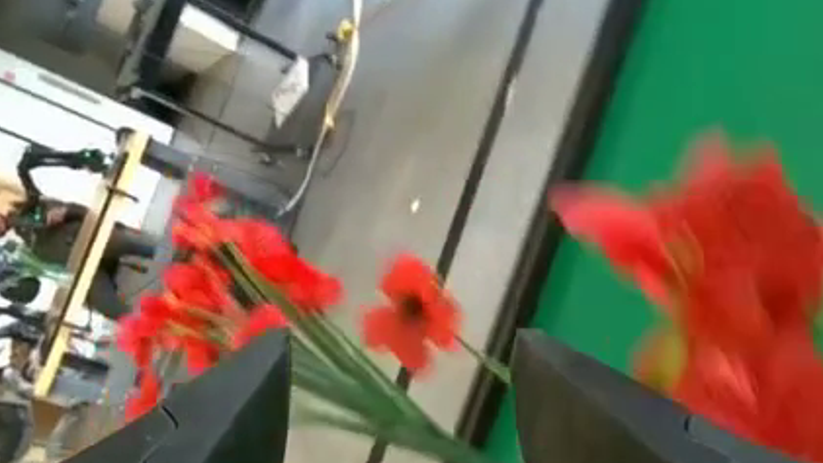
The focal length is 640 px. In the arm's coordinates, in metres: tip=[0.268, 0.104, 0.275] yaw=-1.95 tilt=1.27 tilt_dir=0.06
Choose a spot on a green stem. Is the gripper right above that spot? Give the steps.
Green stem: at (368, 395)
Spot straight below the gripper: right of the picture
Offset right in the picture ≈ -0.144 m
Offset up in the picture ≈ 0.089 m
Picture right, in the arm's axes = (cos(yaw), sin(yaw)) = (cos(-1.95), sin(-1.95)) = (-0.370, -0.929)
Picture up, in the arm's axes = (-sin(yaw), cos(yaw)) = (0.929, -0.370)
Move = offset right × picture right + offset up × picture up = -0.144 × (-0.370, -0.929) + 0.089 × (0.929, -0.370) = (0.136, 0.101) m
New position = tip + move = (0.268, 0.104) + (0.136, 0.101) = (0.404, 0.205) m
Length of the move = √(0.136² + 0.101²) = 0.169 m
Lined up (within 0.02 m)? 0.169 ≥ 0.02, so no
